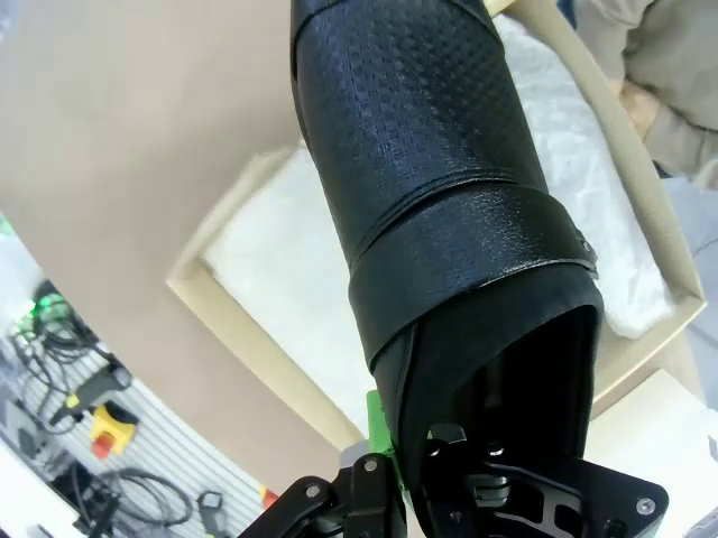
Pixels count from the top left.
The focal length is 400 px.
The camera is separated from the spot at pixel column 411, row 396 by 10 cm.
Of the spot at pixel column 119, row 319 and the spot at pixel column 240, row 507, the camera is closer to the spot at pixel column 119, row 319.
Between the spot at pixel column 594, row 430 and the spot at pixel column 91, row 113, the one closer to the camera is the spot at pixel column 91, row 113.
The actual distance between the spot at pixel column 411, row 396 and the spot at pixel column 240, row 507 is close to 85 cm.
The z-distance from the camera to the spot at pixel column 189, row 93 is 34 cm.
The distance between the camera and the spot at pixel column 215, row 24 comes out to 32 cm.
